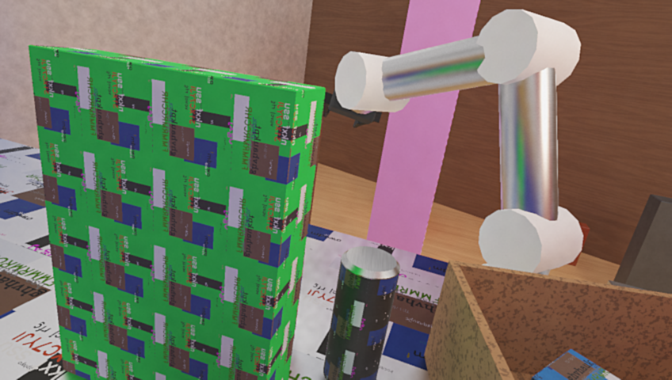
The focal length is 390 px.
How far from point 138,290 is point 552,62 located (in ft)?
1.683

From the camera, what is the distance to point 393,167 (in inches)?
68.90

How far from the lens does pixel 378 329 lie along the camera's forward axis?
0.341m

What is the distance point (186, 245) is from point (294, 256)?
0.075 meters

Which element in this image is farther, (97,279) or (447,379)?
(447,379)

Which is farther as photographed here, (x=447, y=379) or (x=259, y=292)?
(x=447, y=379)

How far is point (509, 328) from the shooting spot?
0.404 m

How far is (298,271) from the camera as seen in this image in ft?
0.986

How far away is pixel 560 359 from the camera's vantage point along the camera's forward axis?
0.341m

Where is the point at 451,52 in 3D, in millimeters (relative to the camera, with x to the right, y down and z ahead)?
(159, -190, 535)

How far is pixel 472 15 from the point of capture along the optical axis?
1490 mm

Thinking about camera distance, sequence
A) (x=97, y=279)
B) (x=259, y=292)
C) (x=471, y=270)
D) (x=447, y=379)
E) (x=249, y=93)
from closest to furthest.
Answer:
1. (x=249, y=93)
2. (x=259, y=292)
3. (x=97, y=279)
4. (x=447, y=379)
5. (x=471, y=270)

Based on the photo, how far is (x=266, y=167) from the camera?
234mm

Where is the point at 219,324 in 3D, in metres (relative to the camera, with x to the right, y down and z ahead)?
(-0.084, 0.098, 0.280)

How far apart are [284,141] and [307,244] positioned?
43.4cm

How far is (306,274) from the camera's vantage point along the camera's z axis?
555 mm

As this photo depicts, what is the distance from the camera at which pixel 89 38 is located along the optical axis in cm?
238.9

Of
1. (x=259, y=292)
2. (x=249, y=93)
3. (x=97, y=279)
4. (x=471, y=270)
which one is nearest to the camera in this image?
(x=249, y=93)

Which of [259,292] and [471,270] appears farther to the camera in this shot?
[471,270]

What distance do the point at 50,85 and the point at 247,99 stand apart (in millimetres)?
149

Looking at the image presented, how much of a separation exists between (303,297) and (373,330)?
18.0 centimetres

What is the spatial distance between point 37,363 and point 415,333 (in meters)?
0.382

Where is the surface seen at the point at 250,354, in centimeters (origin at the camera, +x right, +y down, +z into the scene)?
(-6.2, 11.9, 27.9)
